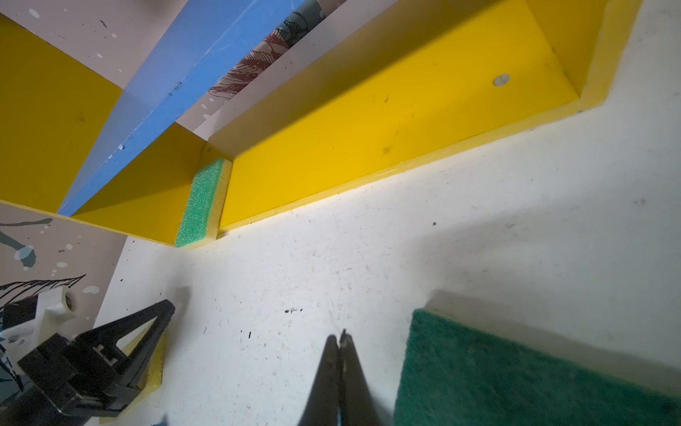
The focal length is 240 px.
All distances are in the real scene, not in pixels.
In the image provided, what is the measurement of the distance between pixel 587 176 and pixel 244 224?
31.4cm

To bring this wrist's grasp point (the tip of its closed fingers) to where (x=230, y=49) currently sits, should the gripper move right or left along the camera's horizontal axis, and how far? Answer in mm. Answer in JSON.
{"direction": "left", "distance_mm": 52}

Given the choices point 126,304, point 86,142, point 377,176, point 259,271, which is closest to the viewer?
point 377,176

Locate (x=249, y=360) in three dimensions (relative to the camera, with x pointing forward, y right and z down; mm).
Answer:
(223, -84, 132)

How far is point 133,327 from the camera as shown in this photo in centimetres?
27.6

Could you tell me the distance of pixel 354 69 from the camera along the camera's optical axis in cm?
26.8

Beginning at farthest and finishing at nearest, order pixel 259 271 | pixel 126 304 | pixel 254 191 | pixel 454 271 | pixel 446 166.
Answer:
pixel 126 304, pixel 254 191, pixel 259 271, pixel 446 166, pixel 454 271

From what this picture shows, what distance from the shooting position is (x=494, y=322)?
0.132 metres

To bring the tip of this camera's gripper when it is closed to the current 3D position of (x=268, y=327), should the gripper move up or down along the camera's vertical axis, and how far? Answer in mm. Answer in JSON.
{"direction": "down", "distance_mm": 53}

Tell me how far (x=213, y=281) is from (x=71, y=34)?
21.10 inches

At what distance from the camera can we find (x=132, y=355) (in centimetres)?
25.2

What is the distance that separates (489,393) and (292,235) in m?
0.191

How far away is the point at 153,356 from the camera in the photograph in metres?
0.303

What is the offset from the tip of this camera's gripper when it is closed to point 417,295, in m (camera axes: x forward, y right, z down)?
(0.065, 0.054, 0.003)

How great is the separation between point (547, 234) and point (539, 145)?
2.14 inches

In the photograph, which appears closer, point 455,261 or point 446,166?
point 455,261

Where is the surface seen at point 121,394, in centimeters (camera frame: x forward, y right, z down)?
(24.5, -22.4, 17.7)

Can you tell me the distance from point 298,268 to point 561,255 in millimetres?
190

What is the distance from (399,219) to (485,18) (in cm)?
16.6

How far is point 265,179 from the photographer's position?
0.968 ft

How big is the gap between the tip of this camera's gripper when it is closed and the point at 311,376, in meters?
0.114

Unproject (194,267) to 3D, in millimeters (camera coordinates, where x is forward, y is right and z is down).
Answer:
(343, -207, 78)

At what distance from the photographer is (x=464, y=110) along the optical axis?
17.4cm

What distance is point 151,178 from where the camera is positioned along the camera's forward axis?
0.378 meters

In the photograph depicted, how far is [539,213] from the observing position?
0.453ft

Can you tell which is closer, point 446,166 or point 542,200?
point 542,200

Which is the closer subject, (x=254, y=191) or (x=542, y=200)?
(x=542, y=200)
